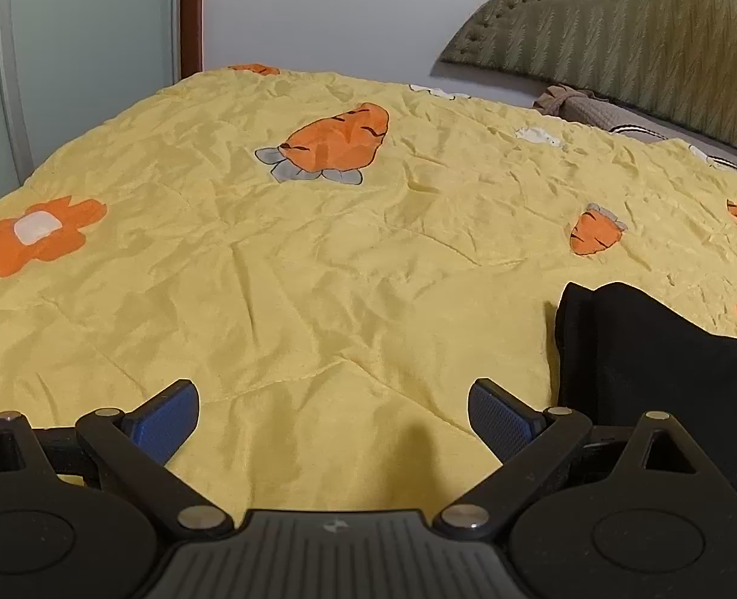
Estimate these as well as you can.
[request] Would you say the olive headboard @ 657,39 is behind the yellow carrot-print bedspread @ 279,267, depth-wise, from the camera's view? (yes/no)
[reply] Yes.
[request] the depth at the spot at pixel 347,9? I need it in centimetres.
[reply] Approx. 105.9 cm.
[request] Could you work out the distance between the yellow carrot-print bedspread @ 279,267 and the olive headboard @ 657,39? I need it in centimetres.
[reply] Approx. 138.6 cm.
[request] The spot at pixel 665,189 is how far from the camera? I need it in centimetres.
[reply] Approx. 46.7 cm.
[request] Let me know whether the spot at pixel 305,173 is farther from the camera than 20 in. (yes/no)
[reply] No.
